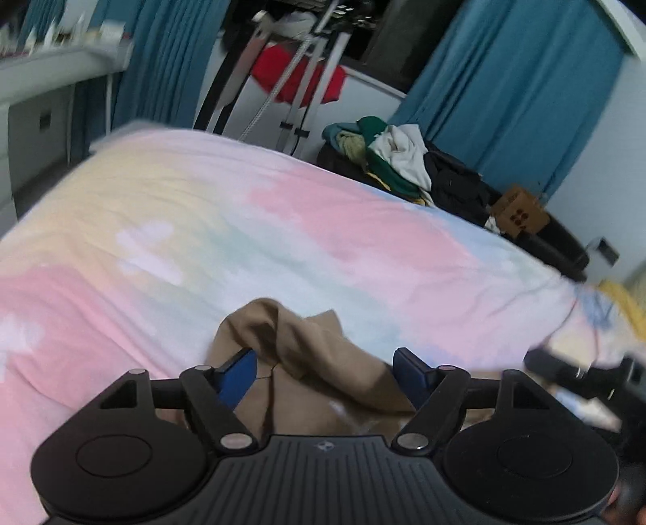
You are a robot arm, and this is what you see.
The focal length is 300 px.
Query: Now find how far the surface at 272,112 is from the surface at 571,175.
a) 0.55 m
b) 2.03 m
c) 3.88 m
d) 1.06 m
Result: b
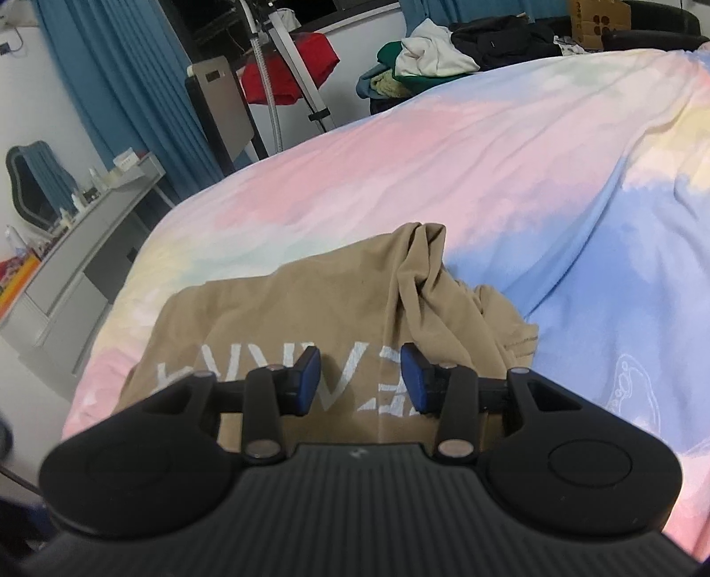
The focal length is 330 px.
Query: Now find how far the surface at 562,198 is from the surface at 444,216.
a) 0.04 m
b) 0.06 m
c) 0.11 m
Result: c
